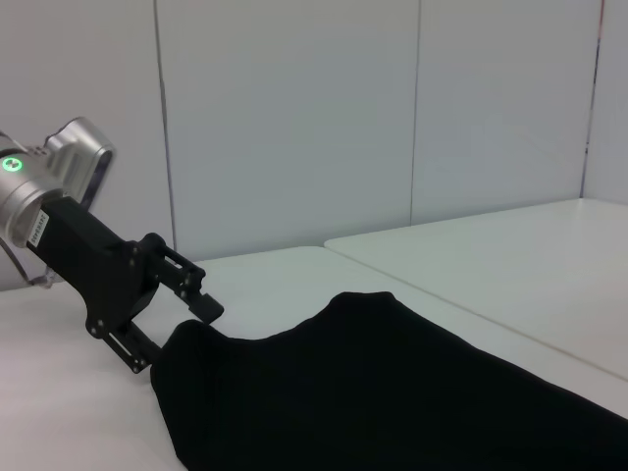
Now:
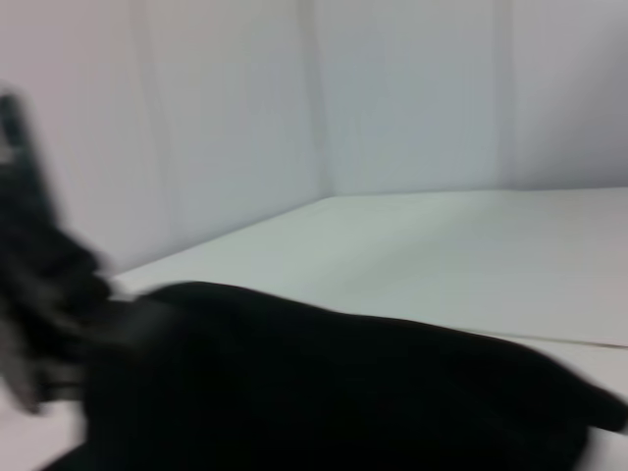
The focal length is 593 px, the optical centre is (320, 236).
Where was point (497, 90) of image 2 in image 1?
out of view
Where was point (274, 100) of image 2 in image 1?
[535, 76]
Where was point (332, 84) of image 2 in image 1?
[607, 67]
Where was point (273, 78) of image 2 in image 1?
[540, 51]
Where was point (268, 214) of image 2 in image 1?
[495, 201]
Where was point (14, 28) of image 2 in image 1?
out of view
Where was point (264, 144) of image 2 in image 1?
[511, 124]
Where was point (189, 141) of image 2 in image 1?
[432, 110]
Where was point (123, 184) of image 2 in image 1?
[356, 145]
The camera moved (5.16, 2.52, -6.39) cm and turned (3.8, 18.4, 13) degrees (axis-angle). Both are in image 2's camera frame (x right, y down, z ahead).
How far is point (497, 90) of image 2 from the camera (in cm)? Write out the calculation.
Same point in image 1: out of view, so can't triangulate
Depth ≈ 103.4 cm
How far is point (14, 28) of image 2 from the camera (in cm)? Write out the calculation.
Same point in image 1: out of view, so can't triangulate
Depth ≈ 76.2 cm
